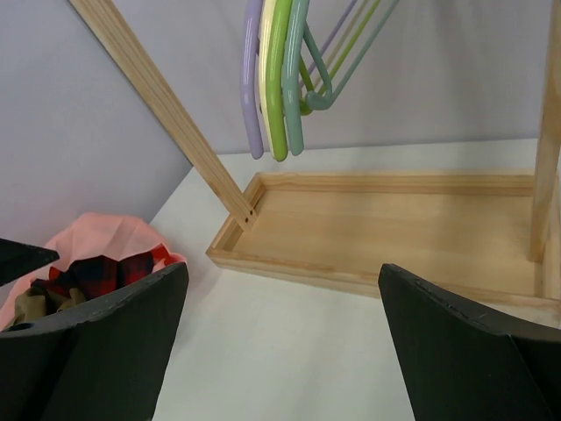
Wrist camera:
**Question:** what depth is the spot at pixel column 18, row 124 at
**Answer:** The spot at pixel column 18, row 124 sits about 72.2 cm away.

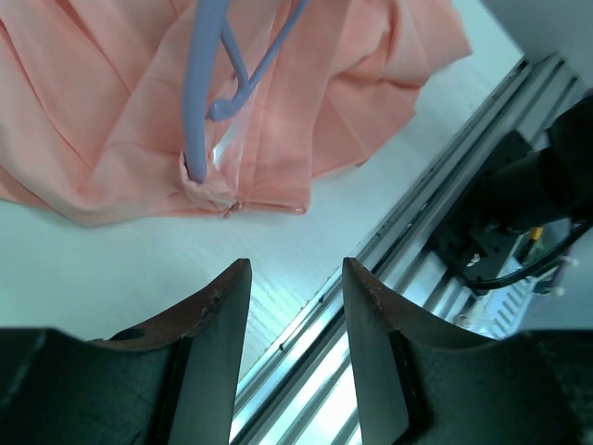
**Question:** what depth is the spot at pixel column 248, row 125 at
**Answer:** The spot at pixel column 248, row 125 sits about 25.0 cm away.

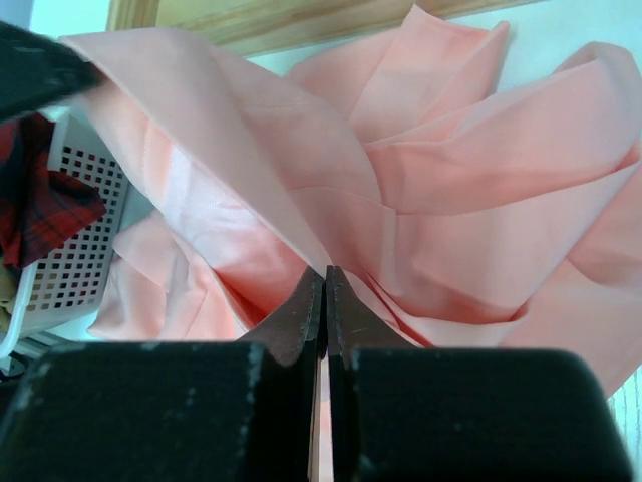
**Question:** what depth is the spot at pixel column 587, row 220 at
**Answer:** The spot at pixel column 587, row 220 sits about 19.5 cm away.

